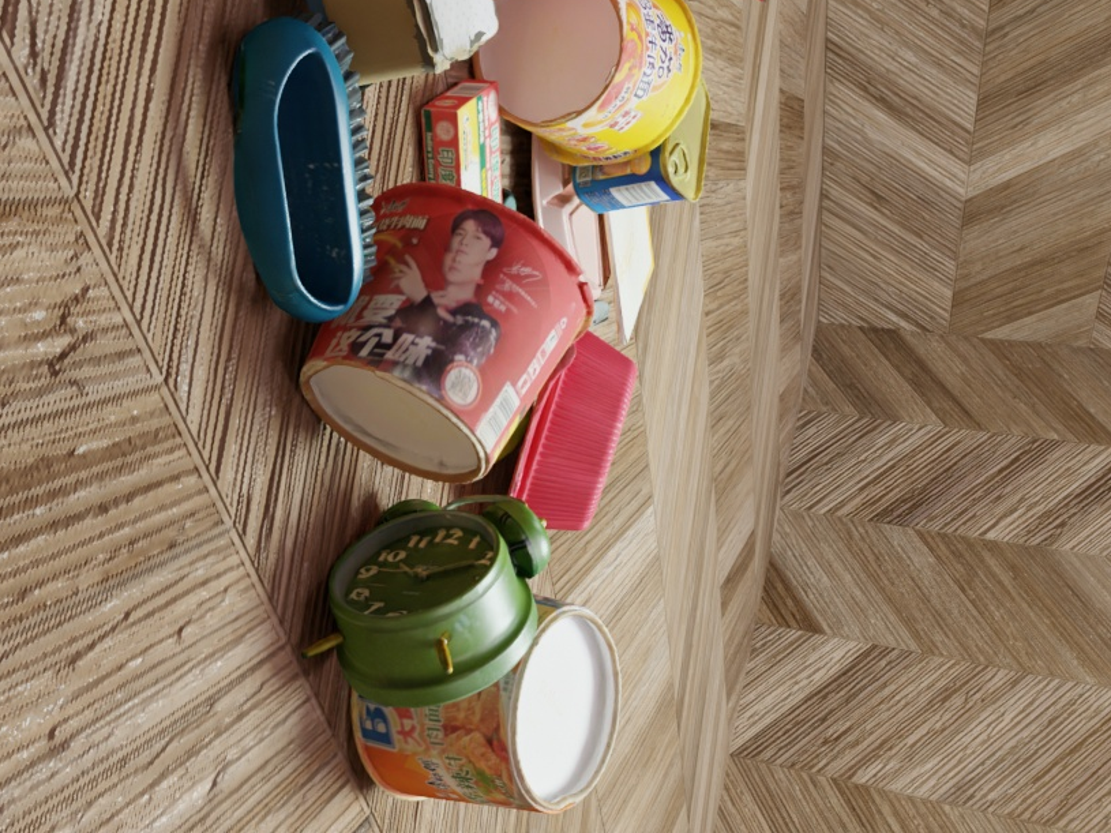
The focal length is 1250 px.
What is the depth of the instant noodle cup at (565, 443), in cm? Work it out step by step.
Edge pixels: (607, 342), (546, 528)
Actual span ≈ 14.9 cm
Span in pixels = √((607 - 546)² + (528 - 342)²) = 196 px
Distance = focal length · actual span / span in pixels = 1250 · 14.9 / 196 = 95.0 cm
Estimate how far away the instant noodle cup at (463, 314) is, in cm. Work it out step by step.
Edge pixels: (503, 205), (387, 464)
Actual span ≈ 14.9 cm
Span in pixels = √((503 - 387)² + (464 - 205)²) = 284 px
Distance = focal length · actual span / span in pixels = 1250 · 14.9 / 284 = 65.6 cm
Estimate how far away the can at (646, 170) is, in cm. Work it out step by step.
Edge pixels: (573, 192), (709, 104)
Actual span ≈ 12.0 cm
Span in pixels = √((709 - 573)² + (192 - 104)²) = 162 px
Distance = focal length · actual span / span in pixels = 1250 · 12.0 / 162 = 92.6 cm
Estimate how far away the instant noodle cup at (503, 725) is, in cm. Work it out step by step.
Edge pixels: (350, 705), (618, 705)
Actual span ≈ 16.6 cm
Span in pixels = 618 - 350 = 268 px
Distance = focal length · actual span / span in pixels = 1250 · 16.6 / 268 = 77.4 cm
